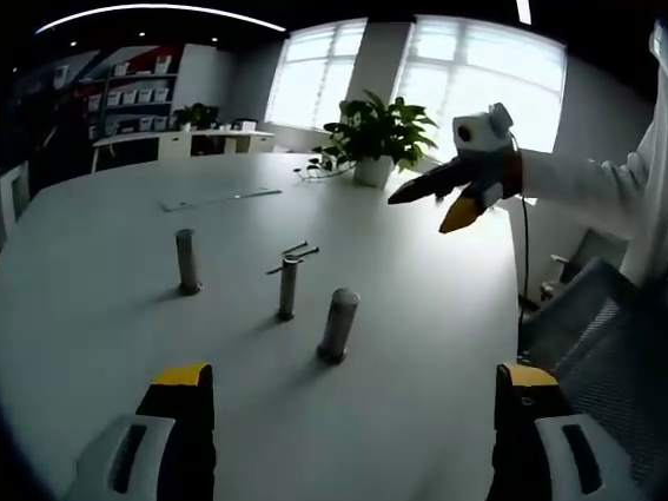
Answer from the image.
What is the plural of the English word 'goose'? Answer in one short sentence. The plural of 'goose' is 'geese'.
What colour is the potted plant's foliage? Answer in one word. Green
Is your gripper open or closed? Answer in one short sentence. My gripper is open.
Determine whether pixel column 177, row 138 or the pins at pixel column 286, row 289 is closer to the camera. pins at pixel column 286, row 289
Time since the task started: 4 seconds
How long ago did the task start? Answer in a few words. 4 seconds ago
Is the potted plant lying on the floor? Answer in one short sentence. No, the potted plant is standing on the table.
